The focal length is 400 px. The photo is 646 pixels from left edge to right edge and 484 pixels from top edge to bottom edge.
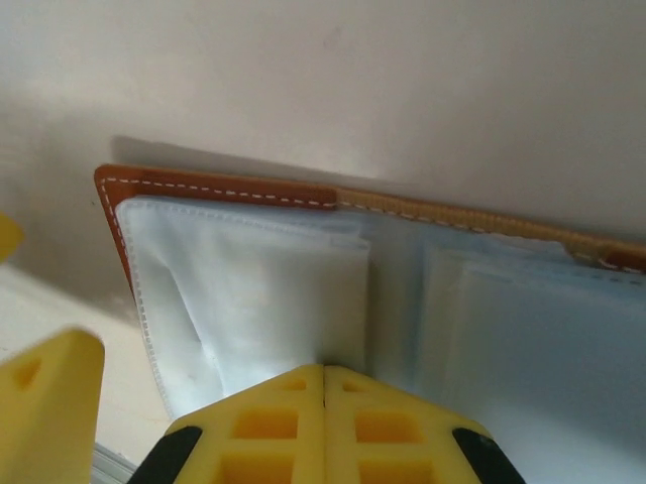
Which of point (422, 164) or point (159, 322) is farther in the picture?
point (159, 322)

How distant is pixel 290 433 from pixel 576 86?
0.070 m

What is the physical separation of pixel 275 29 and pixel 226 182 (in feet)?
0.097

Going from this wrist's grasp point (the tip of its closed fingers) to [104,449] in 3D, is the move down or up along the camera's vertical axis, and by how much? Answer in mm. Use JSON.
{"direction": "down", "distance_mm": 82}

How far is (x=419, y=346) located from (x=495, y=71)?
50 millimetres

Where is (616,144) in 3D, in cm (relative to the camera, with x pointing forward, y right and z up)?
(5.3, 4.0, 1.3)

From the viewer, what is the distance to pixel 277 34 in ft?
0.210

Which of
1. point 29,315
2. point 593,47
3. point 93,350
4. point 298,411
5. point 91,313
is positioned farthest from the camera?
point 29,315

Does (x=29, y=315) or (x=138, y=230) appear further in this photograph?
(x=29, y=315)

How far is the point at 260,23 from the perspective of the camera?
6.4cm

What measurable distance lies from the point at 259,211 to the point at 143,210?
0.028 metres

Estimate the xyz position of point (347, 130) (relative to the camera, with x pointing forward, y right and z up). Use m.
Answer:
(0.067, 0.005, 0.019)

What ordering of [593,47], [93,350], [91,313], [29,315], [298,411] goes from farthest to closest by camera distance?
[29,315] > [91,313] > [93,350] > [298,411] > [593,47]

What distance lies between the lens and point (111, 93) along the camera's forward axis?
85 mm

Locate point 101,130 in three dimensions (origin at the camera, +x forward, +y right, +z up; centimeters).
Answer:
(9.2, -5.1, 2.6)

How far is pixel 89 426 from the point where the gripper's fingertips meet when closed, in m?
0.059

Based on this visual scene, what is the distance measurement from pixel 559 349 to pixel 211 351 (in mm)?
79

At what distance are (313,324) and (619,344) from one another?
0.053 meters

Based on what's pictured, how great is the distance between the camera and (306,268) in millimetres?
77

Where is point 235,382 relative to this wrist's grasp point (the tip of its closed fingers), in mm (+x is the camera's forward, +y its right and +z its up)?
(12, -24, -4)

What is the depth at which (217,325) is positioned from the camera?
0.096 metres

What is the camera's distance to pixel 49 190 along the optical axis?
11.3cm

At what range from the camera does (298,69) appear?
65 mm

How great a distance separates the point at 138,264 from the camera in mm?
96

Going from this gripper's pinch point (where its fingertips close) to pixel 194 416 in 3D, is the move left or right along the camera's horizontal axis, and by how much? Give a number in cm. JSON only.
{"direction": "left", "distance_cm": 2.3}

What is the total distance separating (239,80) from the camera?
0.071m

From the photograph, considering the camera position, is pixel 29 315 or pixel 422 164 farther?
pixel 29 315
